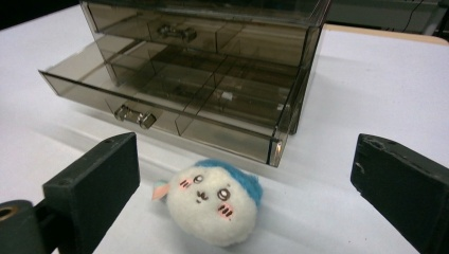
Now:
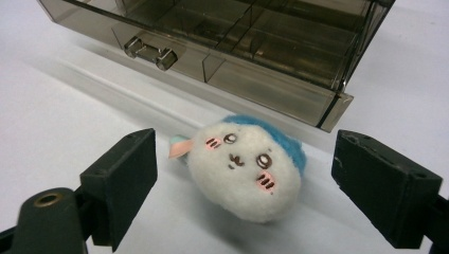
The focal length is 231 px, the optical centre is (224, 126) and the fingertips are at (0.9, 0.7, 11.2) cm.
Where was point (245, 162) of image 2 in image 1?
[209, 196]
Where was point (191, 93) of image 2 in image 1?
[172, 144]
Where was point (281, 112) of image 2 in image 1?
[239, 154]
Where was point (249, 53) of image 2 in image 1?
[219, 106]
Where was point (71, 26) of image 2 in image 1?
[72, 98]
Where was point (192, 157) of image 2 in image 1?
[169, 196]
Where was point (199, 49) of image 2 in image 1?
[173, 110]
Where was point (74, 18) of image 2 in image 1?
[74, 92]
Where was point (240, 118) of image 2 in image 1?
[207, 161]
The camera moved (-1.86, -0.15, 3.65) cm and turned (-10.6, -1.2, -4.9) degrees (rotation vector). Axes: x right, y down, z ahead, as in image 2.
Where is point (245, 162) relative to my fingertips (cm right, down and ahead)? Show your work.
Same point in image 1: (209, 196)
Lens distortion: small
Without the rotation = (209, 196) rotated by (10.6, 1.2, 4.9) degrees = (210, 150)
Disparity in x = 210 - 245 = -35 px
Pixels from centre = 210 - 224 = -14 px
Depth = (focal length · move right - pixels from centre · move ahead) / disparity = (231 · (-1.86) - (-14) · 3.65) / (-35) = (-429.66 - (-51.1)) / (-35) = -378.56 / (-35) = 10.8 cm
Right of the camera = (x - centre x) · depth / focal length = (245 - 224) · 10.8 / 231 = 1.0 cm
Down from the camera = (y - centre y) · depth / focal length = (162 - 126) · 10.8 / 231 = 1.7 cm
Offset = (right, down, depth) - fingertips = (1.0, 1.7, 10.8) - (0.9, 0.7, 11.2) = (0.1, 1.0, -0.4) cm
Would closing now pinch that exact spot? yes
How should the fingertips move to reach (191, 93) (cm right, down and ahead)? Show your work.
Same point in image 1: (172, 144)
Lens distortion: small, but the point shifts too little to triangulate reliably
Estimated depth ≈ 18.5 cm
Right of the camera = (x - centre x) · depth / focal length = (191 - 224) · 18.5 / 231 = -2.6 cm
Down from the camera = (y - centre y) · depth / focal length = (93 - 126) · 18.5 / 231 = -2.6 cm
Offset = (right, down, depth) - fingertips = (-2.6, -2.6, 18.5) - (0.9, 0.7, 11.2) = (-3.5, -3.3, 7.3) cm
Would closing now pinch that exact spot? no
